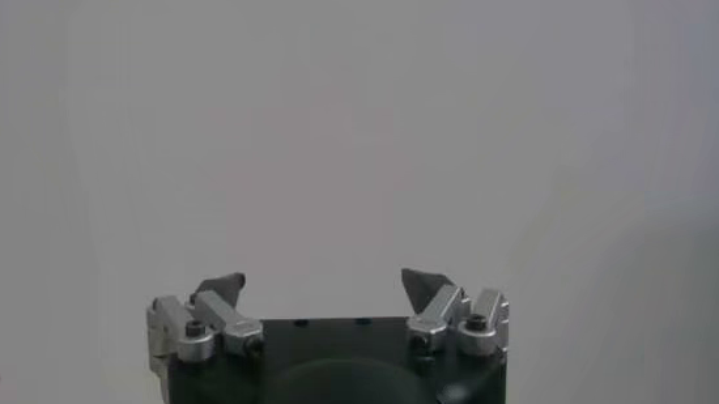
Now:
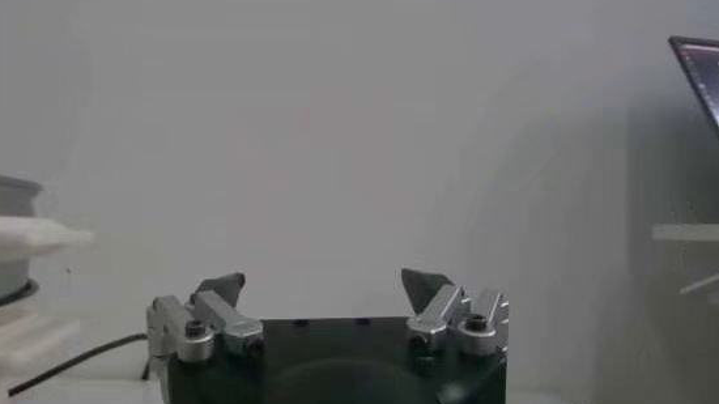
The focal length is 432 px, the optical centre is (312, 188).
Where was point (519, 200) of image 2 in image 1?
[631, 328]
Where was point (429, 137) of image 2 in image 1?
[503, 248]
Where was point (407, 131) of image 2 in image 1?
[474, 240]
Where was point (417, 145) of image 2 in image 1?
[488, 258]
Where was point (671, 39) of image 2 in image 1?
out of view
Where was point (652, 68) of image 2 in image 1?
out of view
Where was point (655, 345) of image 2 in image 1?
out of view
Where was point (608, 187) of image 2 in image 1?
out of view
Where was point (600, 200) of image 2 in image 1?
out of view
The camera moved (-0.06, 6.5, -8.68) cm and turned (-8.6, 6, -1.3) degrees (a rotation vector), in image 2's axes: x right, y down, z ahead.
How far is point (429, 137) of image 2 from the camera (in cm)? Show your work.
Same point in image 1: (503, 248)
Lens distortion: small
Corrected for the turn = (503, 248) rotated by (8.6, -6, 1.3) degrees = (449, 185)
Disparity in y = 185 - 137 = 48 px
Pixels from centre = 185 - 188 = -3 px
Depth = (focal length · move down - pixels from centre · move ahead) / disparity = (432 · 6.5 - (-3) · (-8.68)) / 48 = (2808 - 26.04) / 48 = 2781.96 / 48 = 58.0 cm
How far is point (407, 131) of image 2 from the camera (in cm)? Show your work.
Same point in image 1: (474, 240)
Lens distortion: small
Corrected for the turn = (474, 240) rotated by (8.6, -6, 1.3) degrees = (423, 177)
Disparity in y = 177 - 131 = 46 px
Pixels from centre = 177 - 188 = -11 px
Depth = (focal length · move down - pixels from centre · move ahead) / disparity = (432 · 6.5 - (-11) · (-8.68)) / 46 = (2808 - 95.48) / 46 = 2712.52 / 46 = 59.0 cm
